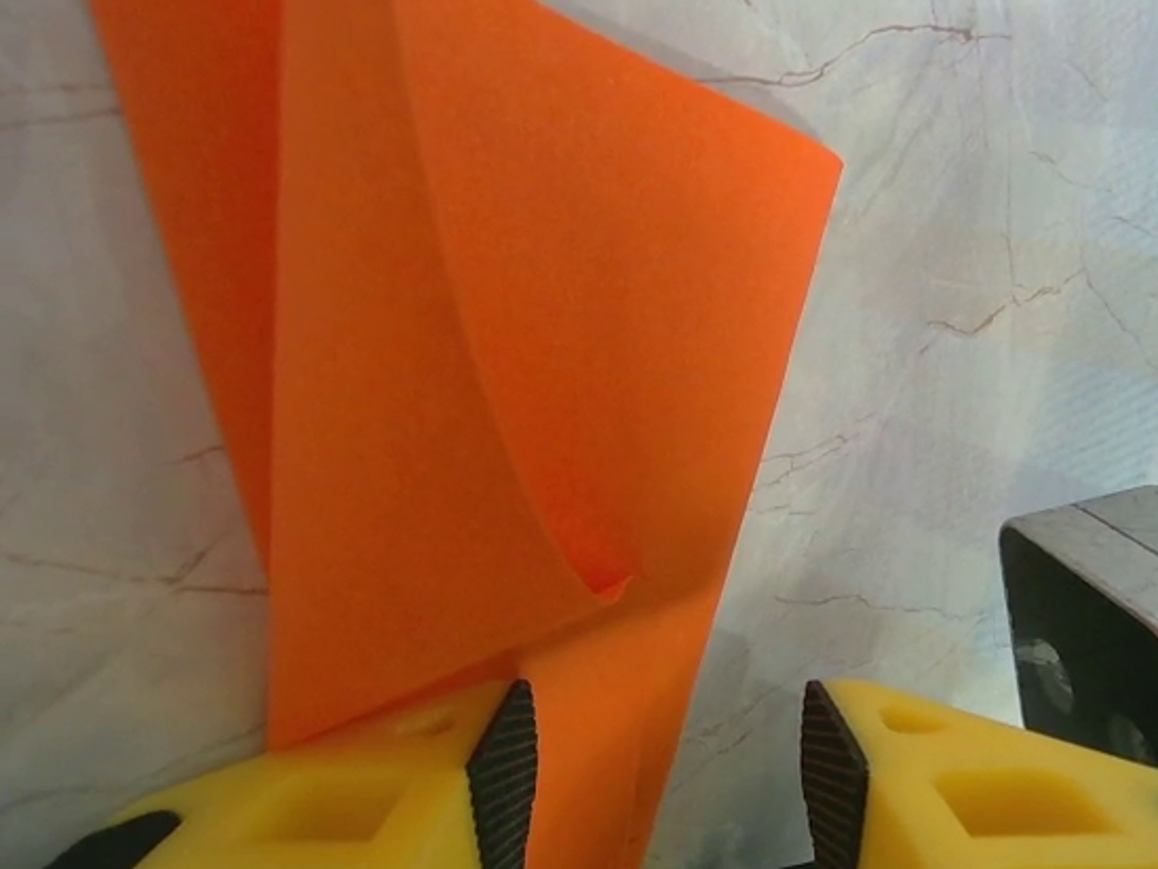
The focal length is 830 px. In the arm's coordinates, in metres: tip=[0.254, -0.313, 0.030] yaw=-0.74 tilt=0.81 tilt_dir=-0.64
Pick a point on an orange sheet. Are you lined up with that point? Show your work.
Orange sheet: pixel (498, 332)
Going straight down, the gripper lands at: (596, 674)
Offset right in the image ≈ -0.011 m
Offset up in the image ≈ 0.046 m
Image right, in the arm's axes = (cos(yaw), sin(yaw)) = (cos(-0.74), sin(-0.74)) = (0.738, -0.674)
Image up, in the arm's axes = (-sin(yaw), cos(yaw)) = (0.674, 0.738)
Move = offset right × image right + offset up × image up = -0.011 × (0.738, -0.674) + 0.046 × (0.674, 0.738) = (0.023, 0.041) m
New position = tip + move = (0.254, -0.313) + (0.023, 0.041) = (0.277, -0.272) m
Length of the move = √(0.023² + 0.041²) = 0.047 m
Lined up (within 0.02 m)? 0.047 ≥ 0.02, so no
